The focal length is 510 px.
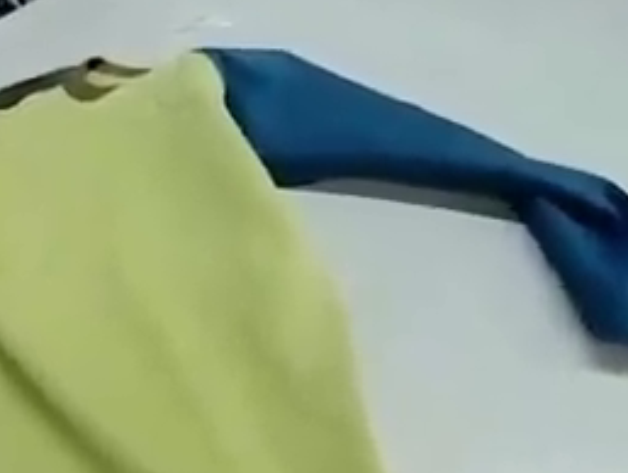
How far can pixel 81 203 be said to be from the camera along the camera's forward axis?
23.7cm

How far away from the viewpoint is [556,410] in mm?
150

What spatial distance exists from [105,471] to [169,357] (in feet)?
0.150

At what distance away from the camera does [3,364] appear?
0.164m

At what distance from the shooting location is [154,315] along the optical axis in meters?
0.180

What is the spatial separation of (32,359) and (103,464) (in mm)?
55

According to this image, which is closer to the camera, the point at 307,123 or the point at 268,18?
the point at 307,123

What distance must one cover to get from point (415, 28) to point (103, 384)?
411mm

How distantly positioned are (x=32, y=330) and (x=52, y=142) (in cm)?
16.1

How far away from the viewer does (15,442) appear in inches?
5.46

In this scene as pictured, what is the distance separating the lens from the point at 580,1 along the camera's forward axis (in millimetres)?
620

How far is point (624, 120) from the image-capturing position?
315 millimetres

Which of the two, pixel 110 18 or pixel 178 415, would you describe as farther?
pixel 110 18

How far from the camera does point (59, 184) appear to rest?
0.252m

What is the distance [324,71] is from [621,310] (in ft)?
0.810

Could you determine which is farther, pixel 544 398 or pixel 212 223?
pixel 212 223

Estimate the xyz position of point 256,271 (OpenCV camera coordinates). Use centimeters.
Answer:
(-2.1, 1.3, 19.2)

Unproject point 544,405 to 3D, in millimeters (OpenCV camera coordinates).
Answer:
(78, 52, 152)

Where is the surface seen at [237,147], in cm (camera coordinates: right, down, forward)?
(-3.5, -4.2, 23.8)

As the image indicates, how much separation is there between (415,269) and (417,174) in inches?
2.09

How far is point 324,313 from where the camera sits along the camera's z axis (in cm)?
17.9

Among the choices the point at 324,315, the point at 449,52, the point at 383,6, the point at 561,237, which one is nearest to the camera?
the point at 324,315

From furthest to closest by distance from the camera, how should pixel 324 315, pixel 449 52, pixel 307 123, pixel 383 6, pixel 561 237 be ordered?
pixel 383 6
pixel 449 52
pixel 307 123
pixel 561 237
pixel 324 315
